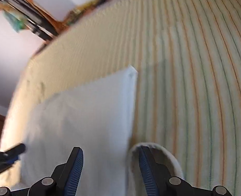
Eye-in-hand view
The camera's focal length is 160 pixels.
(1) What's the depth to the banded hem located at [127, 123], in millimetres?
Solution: 142 millimetres
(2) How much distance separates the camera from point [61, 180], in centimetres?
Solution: 7.2 centimetres
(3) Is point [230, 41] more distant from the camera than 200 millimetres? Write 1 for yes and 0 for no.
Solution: 0
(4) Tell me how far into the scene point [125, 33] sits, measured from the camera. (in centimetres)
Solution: 21.3 centimetres
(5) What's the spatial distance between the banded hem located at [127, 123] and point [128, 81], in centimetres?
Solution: 4.3 centimetres
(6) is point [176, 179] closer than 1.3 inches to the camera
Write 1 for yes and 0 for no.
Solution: 0
